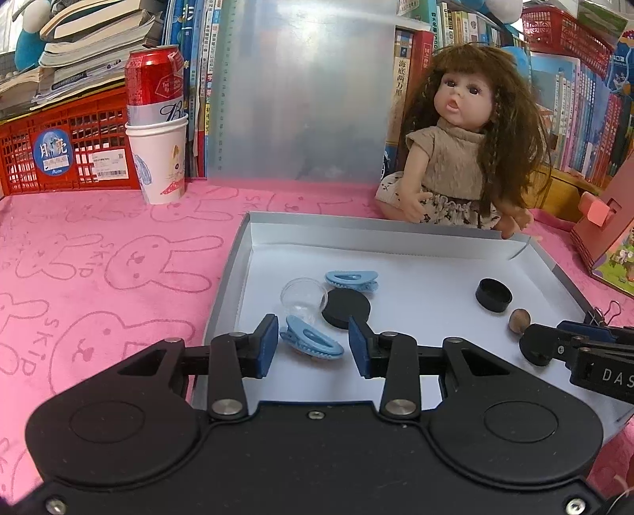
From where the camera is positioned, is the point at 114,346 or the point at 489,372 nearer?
the point at 489,372

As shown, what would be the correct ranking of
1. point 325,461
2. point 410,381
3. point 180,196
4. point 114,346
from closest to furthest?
point 325,461 → point 410,381 → point 114,346 → point 180,196

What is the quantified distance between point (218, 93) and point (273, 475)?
0.385 meters

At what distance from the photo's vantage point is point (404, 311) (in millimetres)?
206

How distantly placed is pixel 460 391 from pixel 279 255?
19.6cm

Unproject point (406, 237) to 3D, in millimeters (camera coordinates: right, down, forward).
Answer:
(80, -11, 254)

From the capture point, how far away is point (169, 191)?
1.028 feet

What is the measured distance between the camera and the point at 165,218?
28.7 cm

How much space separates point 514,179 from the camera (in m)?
0.274

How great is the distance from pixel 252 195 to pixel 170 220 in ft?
0.343

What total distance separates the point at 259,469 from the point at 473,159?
33.7cm

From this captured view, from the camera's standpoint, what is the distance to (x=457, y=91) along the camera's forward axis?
24.8 cm

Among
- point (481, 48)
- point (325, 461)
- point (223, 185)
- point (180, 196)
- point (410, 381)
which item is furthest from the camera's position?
point (223, 185)

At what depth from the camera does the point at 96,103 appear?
0.897 feet

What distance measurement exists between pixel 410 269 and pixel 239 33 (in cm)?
34.1

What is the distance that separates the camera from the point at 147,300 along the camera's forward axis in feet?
0.622

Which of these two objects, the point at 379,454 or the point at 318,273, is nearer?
the point at 379,454

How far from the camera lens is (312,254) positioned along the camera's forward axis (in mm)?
249

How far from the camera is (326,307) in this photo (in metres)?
0.194

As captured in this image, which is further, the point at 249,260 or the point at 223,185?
the point at 223,185

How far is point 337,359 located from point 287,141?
28.3 cm

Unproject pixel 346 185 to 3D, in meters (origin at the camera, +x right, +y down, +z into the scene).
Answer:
(0.039, -0.083, 0.377)

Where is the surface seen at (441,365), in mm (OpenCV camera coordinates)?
(43, 40, 90)
